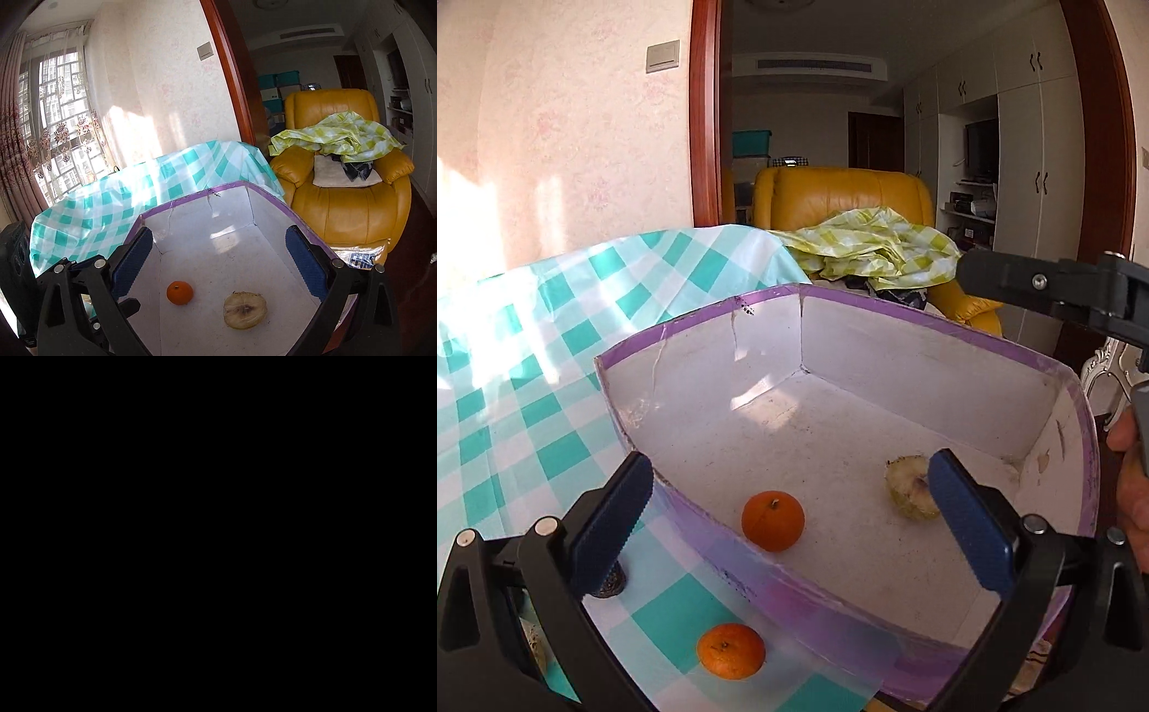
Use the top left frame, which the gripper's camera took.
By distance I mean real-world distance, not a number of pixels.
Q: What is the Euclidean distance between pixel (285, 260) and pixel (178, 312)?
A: ~20.3 cm.
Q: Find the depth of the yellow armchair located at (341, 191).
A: ~69.1 cm.
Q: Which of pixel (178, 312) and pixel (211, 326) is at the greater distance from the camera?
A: Pixel (178, 312).
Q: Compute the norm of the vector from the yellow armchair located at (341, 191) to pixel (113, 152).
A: ~165.2 cm.
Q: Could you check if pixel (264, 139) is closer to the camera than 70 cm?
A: Nope.
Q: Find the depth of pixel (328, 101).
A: ~96.5 cm.
